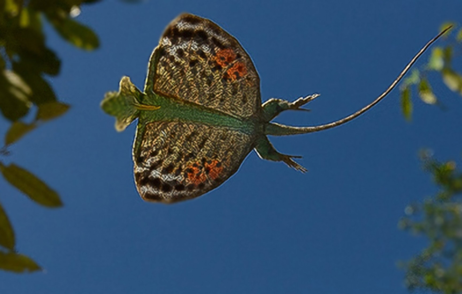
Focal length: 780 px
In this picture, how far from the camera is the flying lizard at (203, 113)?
Roughly 389mm.

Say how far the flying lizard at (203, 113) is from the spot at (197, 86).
Roughly 14mm.

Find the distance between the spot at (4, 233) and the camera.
Roughly 243mm.

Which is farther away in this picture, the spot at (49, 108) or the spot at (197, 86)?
The spot at (197, 86).

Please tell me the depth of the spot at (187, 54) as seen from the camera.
Roughly 379mm.

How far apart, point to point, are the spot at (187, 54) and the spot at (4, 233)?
Roughly 162mm.

